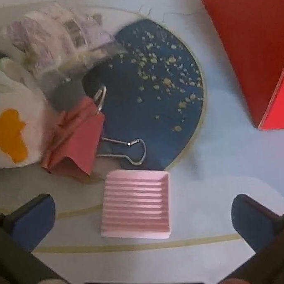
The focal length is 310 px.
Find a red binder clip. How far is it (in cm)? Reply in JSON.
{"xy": [79, 137], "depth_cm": 19.4}
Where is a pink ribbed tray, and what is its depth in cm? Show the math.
Location: (137, 203)
Edges: (102, 203), (169, 205)
Span in the image = √((169 − 102)² + (205 − 203)²) = 67 px
Real span ≈ 4.2 cm
Depth = focal length × real span / span in the image = 310 × 4.2 / 67 = 19.4 cm
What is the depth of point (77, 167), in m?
0.202
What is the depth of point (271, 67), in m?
0.192
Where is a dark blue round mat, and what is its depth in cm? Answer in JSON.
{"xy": [164, 75], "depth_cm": 26.0}
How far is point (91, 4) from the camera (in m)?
0.334
